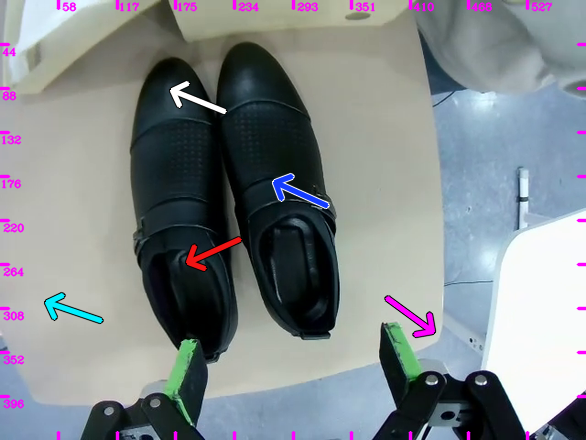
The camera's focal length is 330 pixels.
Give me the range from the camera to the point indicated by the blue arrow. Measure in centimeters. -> 24.6
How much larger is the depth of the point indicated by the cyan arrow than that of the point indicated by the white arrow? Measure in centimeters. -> 5.4
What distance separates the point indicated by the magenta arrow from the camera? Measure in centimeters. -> 40.2
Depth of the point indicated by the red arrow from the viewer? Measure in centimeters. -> 25.6
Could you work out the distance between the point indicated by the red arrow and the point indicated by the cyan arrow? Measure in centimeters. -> 22.5
